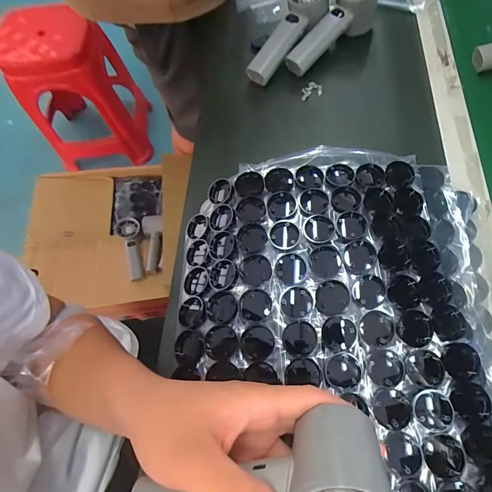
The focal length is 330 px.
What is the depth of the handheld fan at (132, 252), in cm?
80.2
